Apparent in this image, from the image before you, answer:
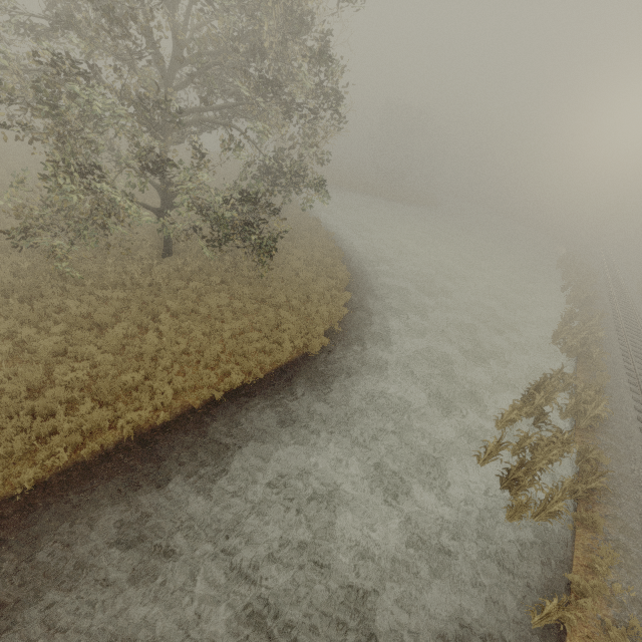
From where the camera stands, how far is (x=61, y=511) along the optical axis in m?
7.25

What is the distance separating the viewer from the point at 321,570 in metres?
7.73

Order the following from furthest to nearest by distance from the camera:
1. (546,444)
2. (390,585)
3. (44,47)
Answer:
(546,444)
(44,47)
(390,585)

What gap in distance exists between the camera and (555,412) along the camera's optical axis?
15.5m

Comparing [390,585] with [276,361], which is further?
[276,361]

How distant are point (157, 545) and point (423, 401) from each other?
10.4m

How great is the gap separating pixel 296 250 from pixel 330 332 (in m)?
7.84

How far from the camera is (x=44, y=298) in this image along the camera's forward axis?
38.9 feet

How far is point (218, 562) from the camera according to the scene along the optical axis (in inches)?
288

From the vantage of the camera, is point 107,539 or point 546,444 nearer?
point 107,539

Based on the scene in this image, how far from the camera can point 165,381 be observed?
10.4m

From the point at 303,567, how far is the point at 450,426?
780cm

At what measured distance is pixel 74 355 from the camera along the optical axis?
10344 millimetres

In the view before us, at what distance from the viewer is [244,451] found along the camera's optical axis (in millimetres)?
9594

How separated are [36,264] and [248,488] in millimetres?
13264

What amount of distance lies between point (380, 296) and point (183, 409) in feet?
45.8

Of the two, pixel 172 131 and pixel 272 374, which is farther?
pixel 172 131

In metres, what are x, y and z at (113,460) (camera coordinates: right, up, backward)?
(-5.40, -3.65, -8.37)

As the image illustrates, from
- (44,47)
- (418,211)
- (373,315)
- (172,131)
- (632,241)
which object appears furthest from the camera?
(632,241)

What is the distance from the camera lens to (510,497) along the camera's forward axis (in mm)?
10805

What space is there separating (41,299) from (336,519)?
1278cm
